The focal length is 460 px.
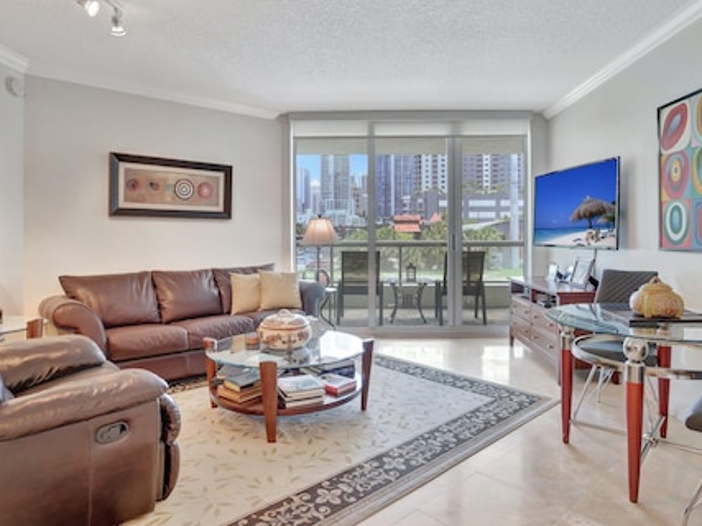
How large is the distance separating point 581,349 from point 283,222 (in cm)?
354

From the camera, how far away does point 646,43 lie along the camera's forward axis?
10.1 feet

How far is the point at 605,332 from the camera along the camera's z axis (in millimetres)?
2036

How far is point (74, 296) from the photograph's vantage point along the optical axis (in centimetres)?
368

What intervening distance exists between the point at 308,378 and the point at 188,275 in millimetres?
1898

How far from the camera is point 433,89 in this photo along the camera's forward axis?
14.0 ft

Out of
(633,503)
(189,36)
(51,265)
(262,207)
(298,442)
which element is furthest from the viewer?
(262,207)

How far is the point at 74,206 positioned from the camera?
4.07 m

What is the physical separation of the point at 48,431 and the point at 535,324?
139 inches

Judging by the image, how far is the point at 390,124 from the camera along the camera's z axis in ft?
16.7

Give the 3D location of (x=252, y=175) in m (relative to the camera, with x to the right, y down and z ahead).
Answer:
(-1.08, -0.98, 5.10)

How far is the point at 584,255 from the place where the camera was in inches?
162

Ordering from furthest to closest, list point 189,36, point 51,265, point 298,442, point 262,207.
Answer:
point 262,207
point 51,265
point 189,36
point 298,442

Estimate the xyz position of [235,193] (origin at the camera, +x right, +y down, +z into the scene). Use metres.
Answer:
(-1.24, -0.77, 5.01)

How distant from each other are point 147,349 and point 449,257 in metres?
3.30

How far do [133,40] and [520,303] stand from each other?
389cm

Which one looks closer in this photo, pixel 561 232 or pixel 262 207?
pixel 561 232

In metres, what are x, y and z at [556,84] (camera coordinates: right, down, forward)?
(1.90, -1.65, 4.09)

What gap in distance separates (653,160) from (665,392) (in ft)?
5.28

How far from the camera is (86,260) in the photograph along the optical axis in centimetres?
416

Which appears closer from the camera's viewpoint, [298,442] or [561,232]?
[298,442]

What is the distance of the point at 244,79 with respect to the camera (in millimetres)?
4091

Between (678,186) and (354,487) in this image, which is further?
(678,186)
